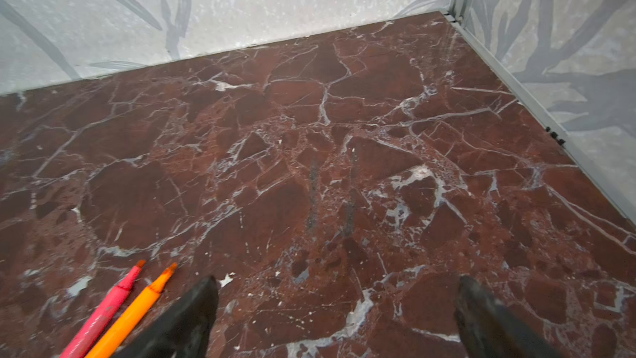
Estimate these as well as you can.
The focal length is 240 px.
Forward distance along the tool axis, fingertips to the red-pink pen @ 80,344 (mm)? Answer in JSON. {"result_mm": 58}
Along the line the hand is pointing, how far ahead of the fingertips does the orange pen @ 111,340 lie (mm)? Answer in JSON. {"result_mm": 60}
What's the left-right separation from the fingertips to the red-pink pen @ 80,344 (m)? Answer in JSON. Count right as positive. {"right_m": -0.222}
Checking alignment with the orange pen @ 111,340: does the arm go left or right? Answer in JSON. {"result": "left"}
